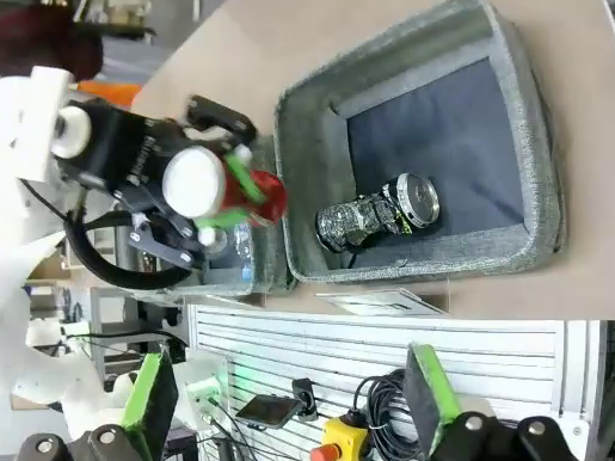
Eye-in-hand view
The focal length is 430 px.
Which has the larger distance to the camera, pixel 518,174 or the dark can at 380,214?
A) pixel 518,174
B) the dark can at 380,214
Answer: B
Which has the larger distance to the camera, the basket at 541,130 or the held red can at 271,200?
A) the basket
B) the held red can
Answer: B
Which has the larger distance to the camera, pixel 549,391 or pixel 551,228?
A) pixel 549,391
B) pixel 551,228
Answer: A
Which has the larger distance to the camera, pixel 176,210 or pixel 245,350?
A) pixel 245,350
B) pixel 176,210
Answer: A
Which has the larger distance to the camera, pixel 140,315 or pixel 167,5?
A) pixel 140,315
B) pixel 167,5
Answer: B
Compute the norm of the vector from the basket at 541,130 to the dark can at 380,214.
A) 18.0 cm
B) 11.0 cm
Answer: A
